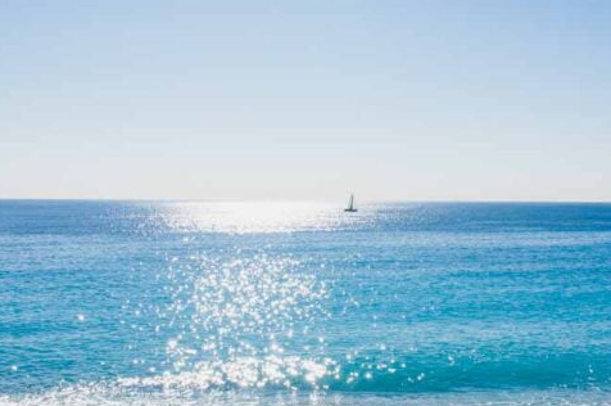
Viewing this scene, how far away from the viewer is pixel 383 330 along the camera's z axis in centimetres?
3719

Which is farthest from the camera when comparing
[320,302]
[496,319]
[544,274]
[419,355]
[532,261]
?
[532,261]

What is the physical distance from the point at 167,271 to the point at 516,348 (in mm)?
46267

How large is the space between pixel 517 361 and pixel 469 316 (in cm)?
1058

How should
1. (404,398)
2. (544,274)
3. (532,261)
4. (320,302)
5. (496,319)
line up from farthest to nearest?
(532,261) → (544,274) → (320,302) → (496,319) → (404,398)

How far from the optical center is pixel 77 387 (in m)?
27.5

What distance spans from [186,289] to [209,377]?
93.2ft

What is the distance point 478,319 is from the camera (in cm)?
3923

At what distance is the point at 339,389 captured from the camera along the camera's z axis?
26.7m

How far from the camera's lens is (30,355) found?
3215 centimetres

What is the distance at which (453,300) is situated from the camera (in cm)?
4700

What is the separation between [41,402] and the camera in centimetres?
2546

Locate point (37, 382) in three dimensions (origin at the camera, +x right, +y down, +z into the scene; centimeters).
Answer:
(-1072, 733, 2800)

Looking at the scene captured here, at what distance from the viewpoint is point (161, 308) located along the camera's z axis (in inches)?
1833

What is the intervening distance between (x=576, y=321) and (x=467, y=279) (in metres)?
20.3

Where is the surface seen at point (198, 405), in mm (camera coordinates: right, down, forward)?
(-3945, 7642, 25334)

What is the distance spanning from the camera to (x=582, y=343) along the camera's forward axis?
32663 mm

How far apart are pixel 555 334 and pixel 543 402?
1127 centimetres

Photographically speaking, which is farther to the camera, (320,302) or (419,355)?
(320,302)

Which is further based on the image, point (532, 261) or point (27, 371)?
point (532, 261)

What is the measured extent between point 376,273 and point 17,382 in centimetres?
4235

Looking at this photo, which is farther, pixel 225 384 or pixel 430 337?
pixel 430 337

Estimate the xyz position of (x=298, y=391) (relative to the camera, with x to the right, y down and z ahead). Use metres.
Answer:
(-0.22, 7.62, 26.84)
